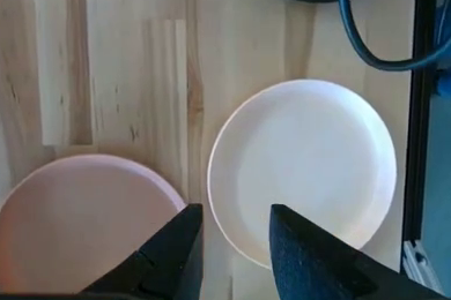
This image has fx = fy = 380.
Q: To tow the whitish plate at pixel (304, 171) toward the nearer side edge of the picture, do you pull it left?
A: No
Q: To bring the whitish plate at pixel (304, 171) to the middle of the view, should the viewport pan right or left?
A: Right
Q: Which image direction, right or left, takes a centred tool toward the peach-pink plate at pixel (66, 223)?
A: Left
